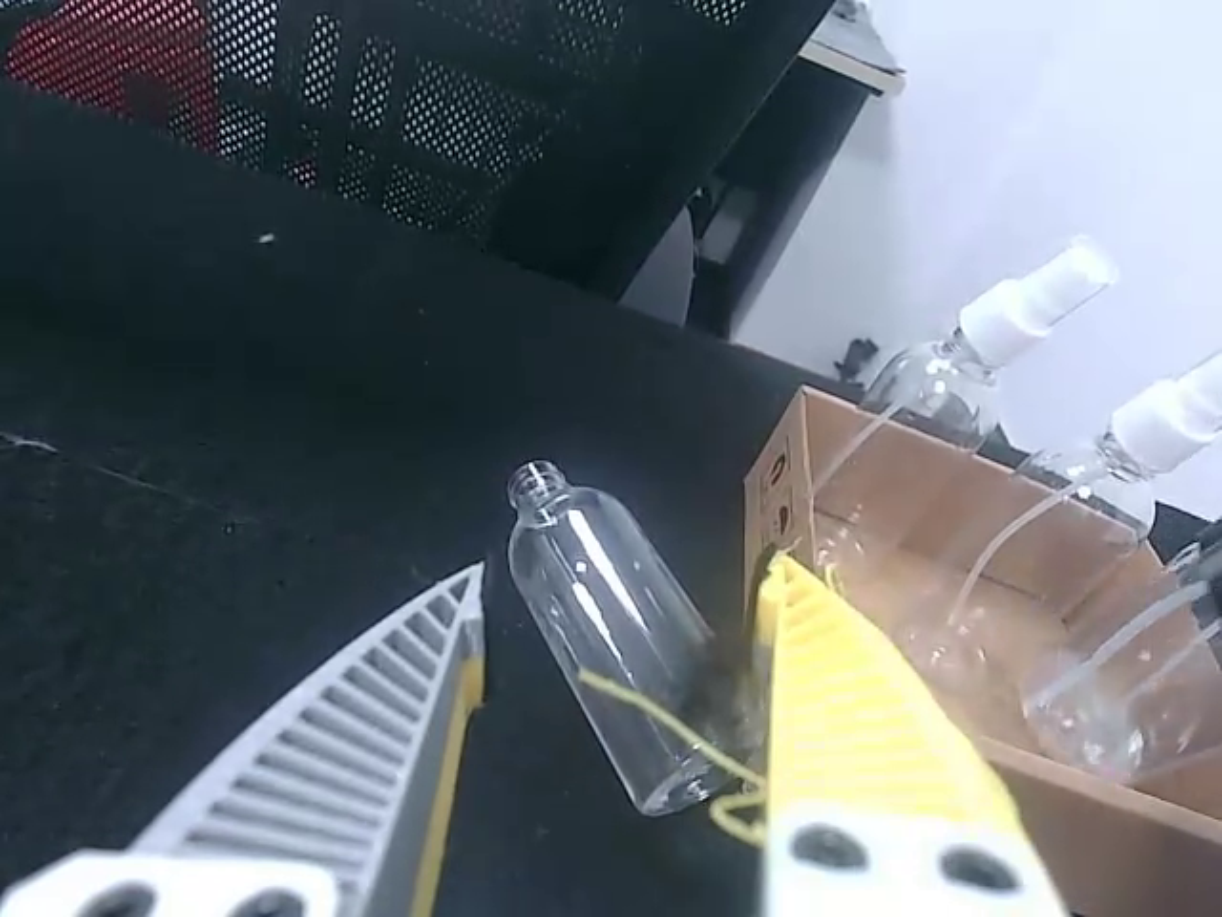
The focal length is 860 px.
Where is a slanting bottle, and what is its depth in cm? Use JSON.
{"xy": [1072, 514], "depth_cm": 27.6}
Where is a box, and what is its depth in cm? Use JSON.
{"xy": [1127, 851], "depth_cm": 23.0}
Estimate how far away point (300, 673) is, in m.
0.231
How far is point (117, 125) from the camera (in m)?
0.410
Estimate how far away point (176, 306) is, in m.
0.326
